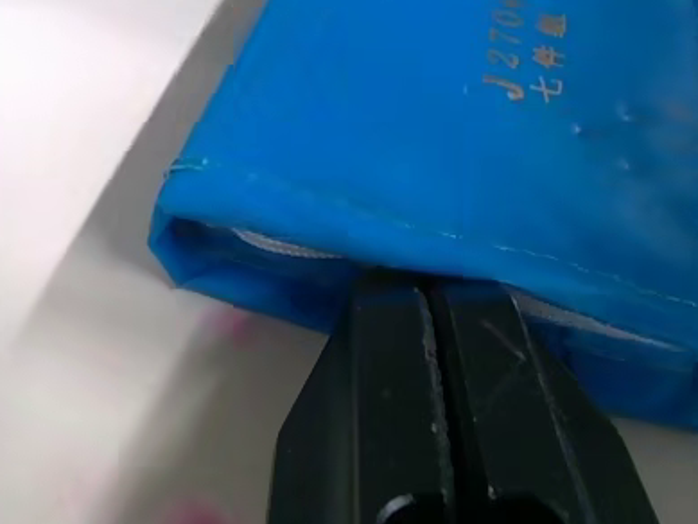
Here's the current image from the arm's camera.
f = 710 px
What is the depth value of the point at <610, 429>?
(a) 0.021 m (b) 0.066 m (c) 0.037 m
b
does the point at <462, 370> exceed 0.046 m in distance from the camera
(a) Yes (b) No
a
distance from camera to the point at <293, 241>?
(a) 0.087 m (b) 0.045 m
a
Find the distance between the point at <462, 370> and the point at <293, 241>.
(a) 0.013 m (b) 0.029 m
b
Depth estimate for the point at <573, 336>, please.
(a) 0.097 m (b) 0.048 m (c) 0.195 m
a
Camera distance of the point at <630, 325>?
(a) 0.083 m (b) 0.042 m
a
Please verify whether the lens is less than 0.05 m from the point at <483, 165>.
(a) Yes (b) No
b
